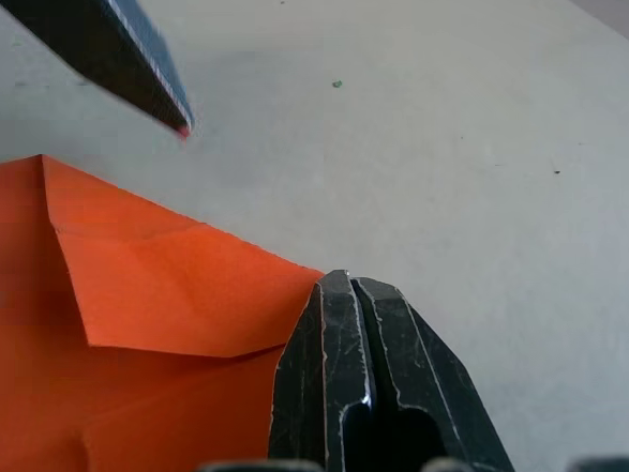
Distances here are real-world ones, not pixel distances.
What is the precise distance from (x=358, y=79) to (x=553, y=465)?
0.130 metres

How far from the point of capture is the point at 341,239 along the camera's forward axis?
115 millimetres

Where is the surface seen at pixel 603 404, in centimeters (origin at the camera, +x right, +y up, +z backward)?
(6.8, -3.9, -9.5)

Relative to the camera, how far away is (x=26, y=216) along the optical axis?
0.345 feet

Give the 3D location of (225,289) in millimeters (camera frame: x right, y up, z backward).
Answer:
(-22, -13, -102)

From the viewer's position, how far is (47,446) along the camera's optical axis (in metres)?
0.078

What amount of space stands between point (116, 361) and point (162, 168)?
57 millimetres

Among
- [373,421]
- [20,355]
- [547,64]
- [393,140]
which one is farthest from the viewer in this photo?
[547,64]

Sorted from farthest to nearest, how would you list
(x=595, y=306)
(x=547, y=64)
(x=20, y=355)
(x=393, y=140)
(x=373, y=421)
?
(x=547, y=64), (x=393, y=140), (x=595, y=306), (x=20, y=355), (x=373, y=421)

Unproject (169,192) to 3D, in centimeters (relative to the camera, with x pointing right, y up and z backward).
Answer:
(-4.0, 1.2, -11.8)

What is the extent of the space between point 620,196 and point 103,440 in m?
0.160

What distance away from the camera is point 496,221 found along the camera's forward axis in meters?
0.122

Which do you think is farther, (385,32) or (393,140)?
(385,32)

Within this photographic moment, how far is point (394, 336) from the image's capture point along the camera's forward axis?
0.224ft

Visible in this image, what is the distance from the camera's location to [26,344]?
9.0 centimetres

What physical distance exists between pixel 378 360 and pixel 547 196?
0.096 meters

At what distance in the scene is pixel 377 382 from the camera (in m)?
0.063

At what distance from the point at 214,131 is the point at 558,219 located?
11.0 cm

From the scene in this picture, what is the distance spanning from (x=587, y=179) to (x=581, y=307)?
51 mm

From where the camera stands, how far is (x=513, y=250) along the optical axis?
0.383 feet

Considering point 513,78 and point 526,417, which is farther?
point 513,78

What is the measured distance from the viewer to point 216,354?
92 millimetres

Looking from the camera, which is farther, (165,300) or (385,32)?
(385,32)
